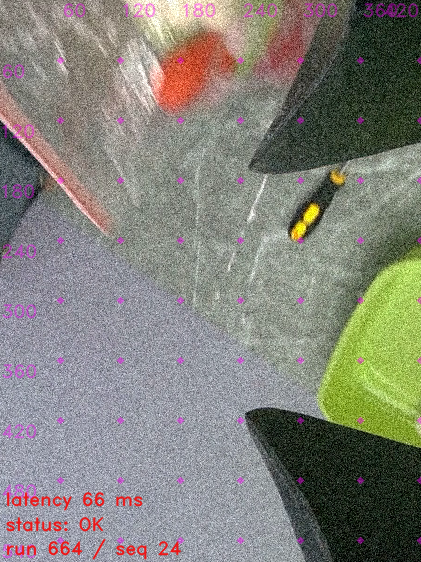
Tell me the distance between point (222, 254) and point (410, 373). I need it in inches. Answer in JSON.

{"estimate_in": 12.4}

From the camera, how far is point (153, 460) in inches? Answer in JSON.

{"estimate_in": 24.2}

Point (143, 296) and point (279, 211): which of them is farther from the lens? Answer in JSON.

{"estimate": "point (143, 296)"}

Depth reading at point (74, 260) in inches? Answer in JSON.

{"estimate_in": 31.2}

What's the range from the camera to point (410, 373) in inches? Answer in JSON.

{"estimate_in": 21.9}

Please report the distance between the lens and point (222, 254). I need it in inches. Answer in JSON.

{"estimate_in": 24.7}

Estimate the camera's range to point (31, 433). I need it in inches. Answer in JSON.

{"estimate_in": 23.6}

